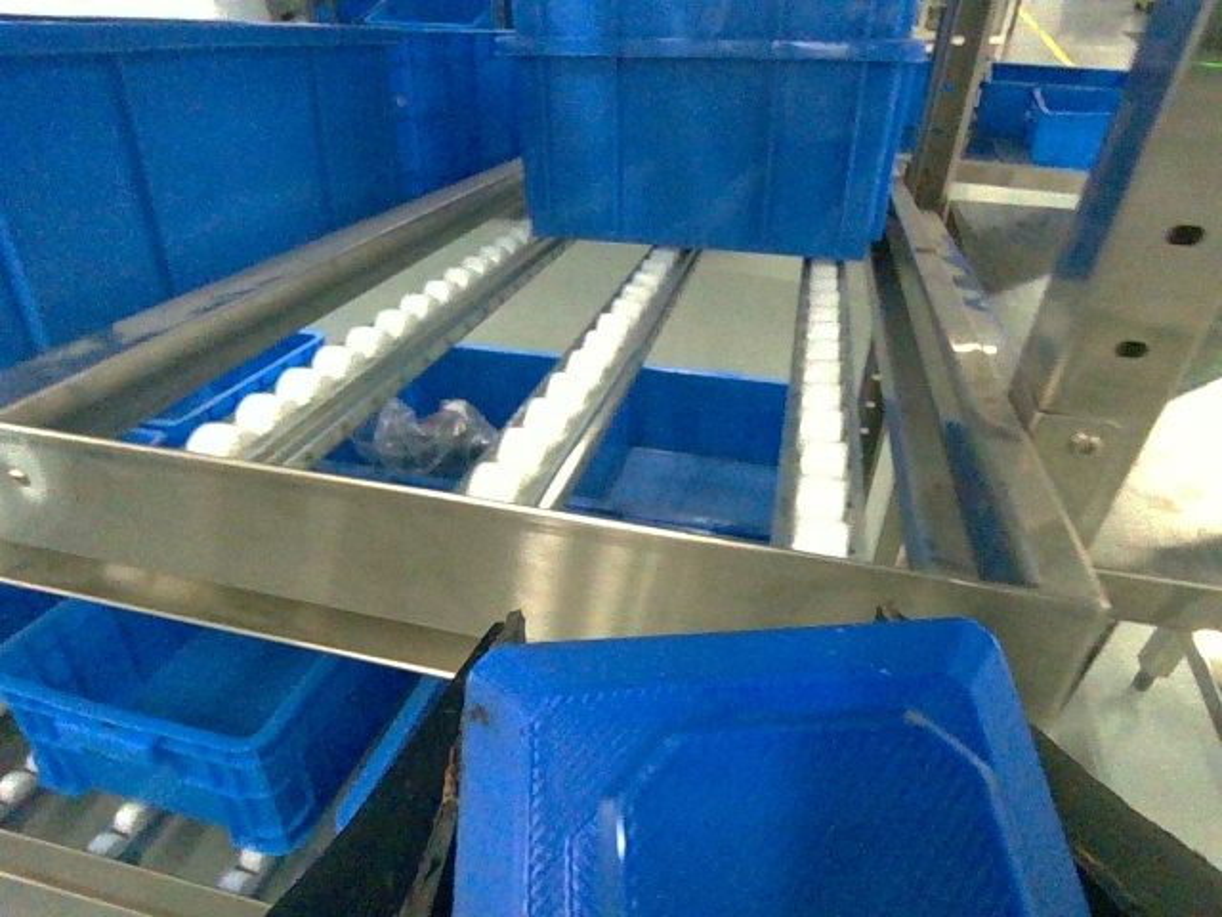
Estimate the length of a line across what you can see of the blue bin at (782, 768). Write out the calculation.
Actual span ≈ 4.8 cm
Edge pixels: (463, 768), (1039, 768)
Span in the image = 1039 - 463 = 576 px
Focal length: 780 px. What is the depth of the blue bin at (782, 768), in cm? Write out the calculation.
Depth = focal length × actual span / span in the image = 780 × 4.8 / 576 = 6.5 cm
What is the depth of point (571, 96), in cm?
67.0
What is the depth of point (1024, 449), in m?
0.34
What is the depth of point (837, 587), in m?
0.27
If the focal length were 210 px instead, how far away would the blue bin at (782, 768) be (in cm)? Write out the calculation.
Depth = focal length × actual span / span in the image = 210 × 4.8 / 576 = 1.8 cm
